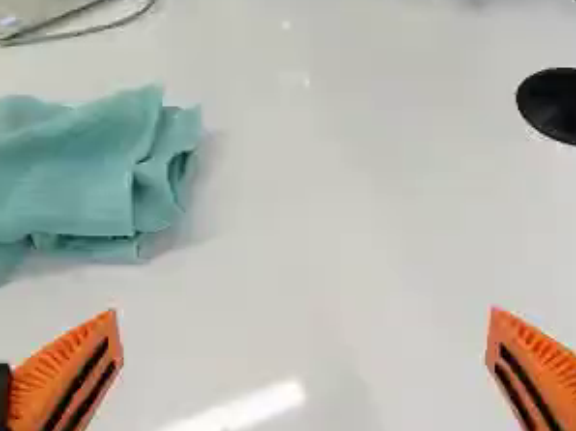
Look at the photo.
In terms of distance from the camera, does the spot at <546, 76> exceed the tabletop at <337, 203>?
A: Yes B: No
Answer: A
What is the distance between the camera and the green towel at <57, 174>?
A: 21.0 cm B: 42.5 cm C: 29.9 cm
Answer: C
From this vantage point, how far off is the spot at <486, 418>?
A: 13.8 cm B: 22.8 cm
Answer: B
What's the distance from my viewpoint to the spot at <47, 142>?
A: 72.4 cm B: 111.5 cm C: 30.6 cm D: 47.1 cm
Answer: C
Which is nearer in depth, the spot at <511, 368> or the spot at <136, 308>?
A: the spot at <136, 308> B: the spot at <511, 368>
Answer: B
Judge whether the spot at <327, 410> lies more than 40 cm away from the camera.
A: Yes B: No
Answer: B
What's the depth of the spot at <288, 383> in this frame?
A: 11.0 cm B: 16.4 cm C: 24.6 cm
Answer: C
